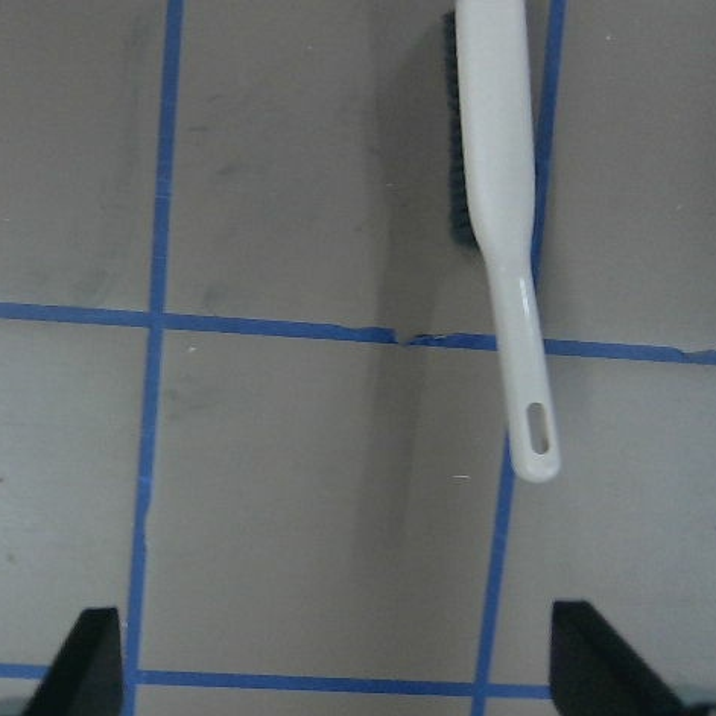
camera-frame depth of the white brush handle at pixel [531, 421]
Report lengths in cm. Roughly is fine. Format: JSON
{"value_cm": 39}
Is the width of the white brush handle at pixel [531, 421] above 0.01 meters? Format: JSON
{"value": true}
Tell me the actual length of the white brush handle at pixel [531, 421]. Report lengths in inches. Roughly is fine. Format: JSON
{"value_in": 5}
